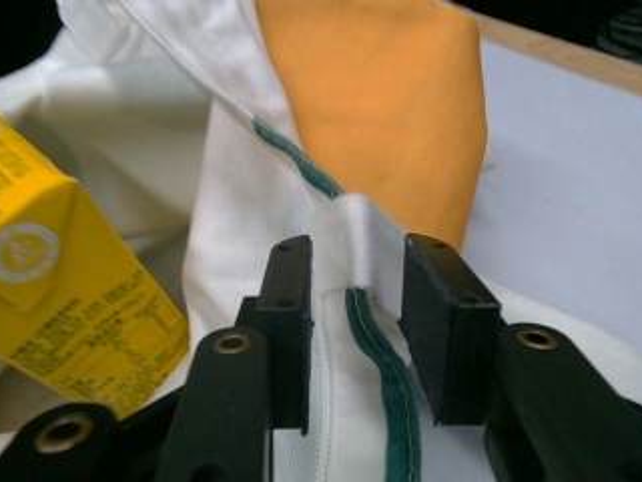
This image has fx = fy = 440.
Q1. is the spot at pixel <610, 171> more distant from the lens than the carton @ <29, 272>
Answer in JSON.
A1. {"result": true}

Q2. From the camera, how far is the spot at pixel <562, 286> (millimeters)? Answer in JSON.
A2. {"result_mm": 181}

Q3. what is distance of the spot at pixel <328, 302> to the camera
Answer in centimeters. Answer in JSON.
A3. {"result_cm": 9.3}

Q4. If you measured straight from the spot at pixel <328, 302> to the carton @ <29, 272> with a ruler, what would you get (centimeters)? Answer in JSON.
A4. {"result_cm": 6.9}

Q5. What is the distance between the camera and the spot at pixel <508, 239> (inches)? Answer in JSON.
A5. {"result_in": 7.8}

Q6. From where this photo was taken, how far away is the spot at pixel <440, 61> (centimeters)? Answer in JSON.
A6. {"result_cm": 15.6}

